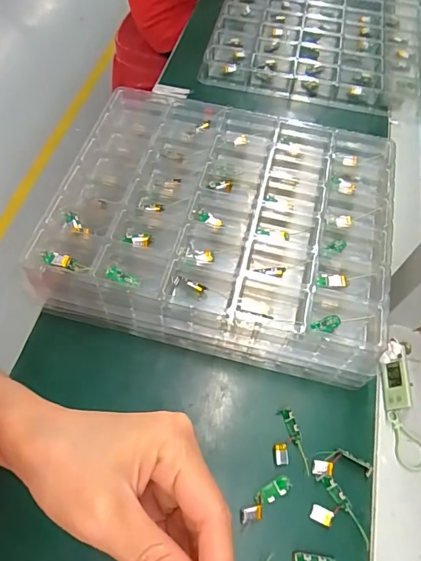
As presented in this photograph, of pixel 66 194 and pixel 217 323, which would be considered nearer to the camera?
pixel 217 323

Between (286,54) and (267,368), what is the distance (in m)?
0.431

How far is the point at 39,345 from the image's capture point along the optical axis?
0.368m

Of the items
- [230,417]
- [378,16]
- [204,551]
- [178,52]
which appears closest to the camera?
[204,551]

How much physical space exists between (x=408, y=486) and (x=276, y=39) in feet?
1.832

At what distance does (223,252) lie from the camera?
382 mm

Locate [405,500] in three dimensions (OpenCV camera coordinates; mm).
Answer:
(148, 167, 325)

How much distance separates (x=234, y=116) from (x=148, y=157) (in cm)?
10.4

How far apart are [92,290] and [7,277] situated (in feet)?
3.657

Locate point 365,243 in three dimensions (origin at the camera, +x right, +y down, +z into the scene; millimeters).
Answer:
(141, -33, 388)

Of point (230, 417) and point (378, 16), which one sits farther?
point (378, 16)

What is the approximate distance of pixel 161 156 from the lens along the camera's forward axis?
0.424 m

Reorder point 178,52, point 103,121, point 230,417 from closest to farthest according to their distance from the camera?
1. point 230,417
2. point 103,121
3. point 178,52

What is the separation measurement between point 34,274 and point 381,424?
12.07 inches

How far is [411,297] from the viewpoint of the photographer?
35.7 centimetres

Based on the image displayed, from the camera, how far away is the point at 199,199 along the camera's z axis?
1.284ft

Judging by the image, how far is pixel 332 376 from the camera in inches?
14.12

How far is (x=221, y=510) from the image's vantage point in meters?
0.179

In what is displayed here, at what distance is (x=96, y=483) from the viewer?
181mm

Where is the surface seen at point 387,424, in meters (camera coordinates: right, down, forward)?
(0.144, 0.118, 0.349)

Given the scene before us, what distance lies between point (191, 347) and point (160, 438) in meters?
0.182

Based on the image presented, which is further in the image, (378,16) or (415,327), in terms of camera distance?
(378,16)

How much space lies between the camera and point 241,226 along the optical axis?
1.313ft
